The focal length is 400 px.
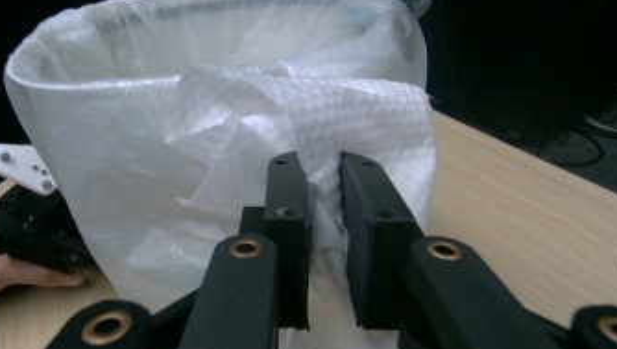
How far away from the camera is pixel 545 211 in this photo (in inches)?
16.92

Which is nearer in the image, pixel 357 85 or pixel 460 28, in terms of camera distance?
pixel 357 85

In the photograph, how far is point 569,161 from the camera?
166.9cm

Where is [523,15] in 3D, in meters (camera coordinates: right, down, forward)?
(0.766, -0.569, 1.459)

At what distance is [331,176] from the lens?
0.353 ft

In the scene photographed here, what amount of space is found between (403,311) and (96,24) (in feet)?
0.919

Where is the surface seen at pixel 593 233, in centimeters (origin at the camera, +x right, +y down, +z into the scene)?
(27.1, 5.6, 40.4)

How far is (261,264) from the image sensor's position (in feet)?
0.213

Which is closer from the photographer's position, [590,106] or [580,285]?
[580,285]

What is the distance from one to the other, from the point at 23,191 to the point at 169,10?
0.643 feet

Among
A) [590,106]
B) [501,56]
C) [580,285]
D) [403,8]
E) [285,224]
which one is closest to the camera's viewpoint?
[285,224]

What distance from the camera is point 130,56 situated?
0.918 ft

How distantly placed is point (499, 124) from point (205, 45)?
1.697 m

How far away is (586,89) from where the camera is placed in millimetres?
1722

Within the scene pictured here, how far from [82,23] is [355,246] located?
257mm

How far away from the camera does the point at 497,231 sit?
1.346 feet

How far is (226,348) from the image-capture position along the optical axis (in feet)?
0.163

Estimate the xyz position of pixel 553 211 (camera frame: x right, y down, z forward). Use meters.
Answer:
(0.249, 0.037, 0.429)

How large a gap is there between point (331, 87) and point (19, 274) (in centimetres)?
34.7

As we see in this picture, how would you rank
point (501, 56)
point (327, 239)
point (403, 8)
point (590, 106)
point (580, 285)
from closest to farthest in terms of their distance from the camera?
1. point (327, 239)
2. point (403, 8)
3. point (580, 285)
4. point (501, 56)
5. point (590, 106)

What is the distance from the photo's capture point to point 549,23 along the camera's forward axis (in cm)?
142.4

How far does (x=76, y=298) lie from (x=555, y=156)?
5.985 feet

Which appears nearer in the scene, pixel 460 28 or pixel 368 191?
pixel 368 191
